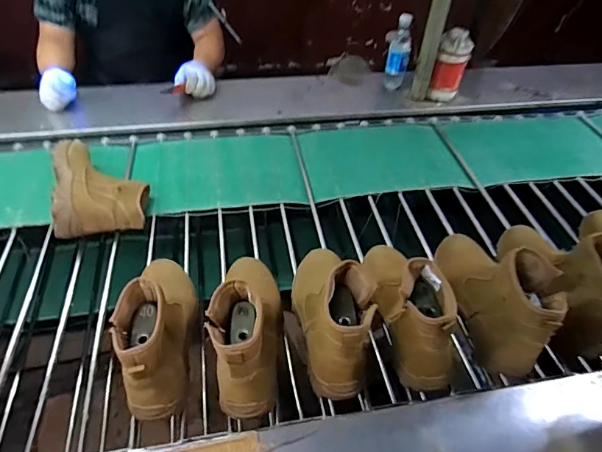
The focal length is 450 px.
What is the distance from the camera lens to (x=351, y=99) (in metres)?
1.305

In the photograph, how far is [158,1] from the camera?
135.1cm

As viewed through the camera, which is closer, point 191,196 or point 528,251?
point 528,251

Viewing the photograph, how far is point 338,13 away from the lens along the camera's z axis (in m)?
2.433

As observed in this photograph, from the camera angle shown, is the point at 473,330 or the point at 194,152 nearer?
the point at 473,330

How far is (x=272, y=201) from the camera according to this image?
3.331 ft

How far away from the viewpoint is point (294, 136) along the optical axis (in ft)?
3.941

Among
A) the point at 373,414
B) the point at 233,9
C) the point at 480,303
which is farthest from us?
the point at 233,9

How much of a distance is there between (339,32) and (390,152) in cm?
158.4

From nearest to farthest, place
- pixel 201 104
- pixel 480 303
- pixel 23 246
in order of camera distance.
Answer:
pixel 480 303 → pixel 23 246 → pixel 201 104

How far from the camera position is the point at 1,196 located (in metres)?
0.988

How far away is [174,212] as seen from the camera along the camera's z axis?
0.963 metres

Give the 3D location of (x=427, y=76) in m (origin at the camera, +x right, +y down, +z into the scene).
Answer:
(0.357, -0.423, 1.261)

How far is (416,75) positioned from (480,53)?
390 mm

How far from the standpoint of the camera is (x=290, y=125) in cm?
123.9

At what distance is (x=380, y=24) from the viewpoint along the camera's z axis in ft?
8.205

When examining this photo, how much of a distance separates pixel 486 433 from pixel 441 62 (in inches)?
37.35

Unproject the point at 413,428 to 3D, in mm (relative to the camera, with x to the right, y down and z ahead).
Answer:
(160, 287, 632)

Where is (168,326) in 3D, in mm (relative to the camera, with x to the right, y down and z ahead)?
(-202, 154, 684)

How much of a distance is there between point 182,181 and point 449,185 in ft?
2.107

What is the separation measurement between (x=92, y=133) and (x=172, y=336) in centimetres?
71.1

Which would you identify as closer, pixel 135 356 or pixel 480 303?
pixel 135 356

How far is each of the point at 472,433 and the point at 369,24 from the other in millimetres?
2359
